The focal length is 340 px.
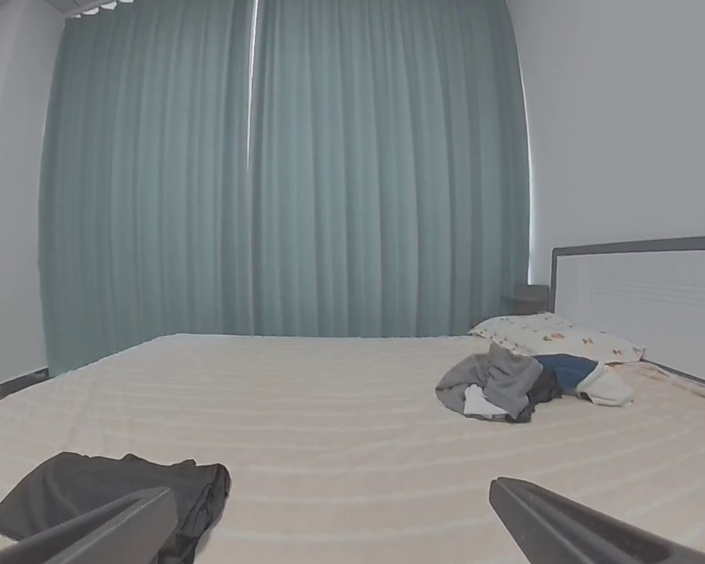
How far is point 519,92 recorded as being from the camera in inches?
77.13

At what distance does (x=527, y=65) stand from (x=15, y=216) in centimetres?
343.7

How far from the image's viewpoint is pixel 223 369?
3.496ft

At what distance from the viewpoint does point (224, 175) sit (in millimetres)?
1946

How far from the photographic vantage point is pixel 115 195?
1942 mm

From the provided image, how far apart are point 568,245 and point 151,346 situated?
80.49 inches

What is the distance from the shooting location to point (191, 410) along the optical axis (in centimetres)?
70.3

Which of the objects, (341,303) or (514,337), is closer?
(514,337)

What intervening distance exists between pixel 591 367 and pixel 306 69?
82.25 inches

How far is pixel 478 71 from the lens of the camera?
1956mm

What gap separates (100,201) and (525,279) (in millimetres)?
2768

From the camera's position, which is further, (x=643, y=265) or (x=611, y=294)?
(x=611, y=294)

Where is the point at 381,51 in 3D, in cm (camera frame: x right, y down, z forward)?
(19.9, -142.4, 194.7)

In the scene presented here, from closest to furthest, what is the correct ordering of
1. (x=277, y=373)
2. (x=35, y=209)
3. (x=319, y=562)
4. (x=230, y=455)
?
(x=319, y=562) → (x=230, y=455) → (x=277, y=373) → (x=35, y=209)

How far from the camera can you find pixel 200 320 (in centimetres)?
196.9

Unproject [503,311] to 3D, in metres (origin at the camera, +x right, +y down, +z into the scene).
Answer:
(0.917, 0.163, 2.024)

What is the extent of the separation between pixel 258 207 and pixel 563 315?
1.731m

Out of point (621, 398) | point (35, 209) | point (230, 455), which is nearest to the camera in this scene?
point (230, 455)

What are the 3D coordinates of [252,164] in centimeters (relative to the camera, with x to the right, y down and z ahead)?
(-57.5, -69.8, 194.9)

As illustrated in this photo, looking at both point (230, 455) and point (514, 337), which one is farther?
point (514, 337)

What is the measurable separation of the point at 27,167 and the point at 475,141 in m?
2.987

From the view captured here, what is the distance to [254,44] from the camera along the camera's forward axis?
1923 mm

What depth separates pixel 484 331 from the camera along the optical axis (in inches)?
62.72
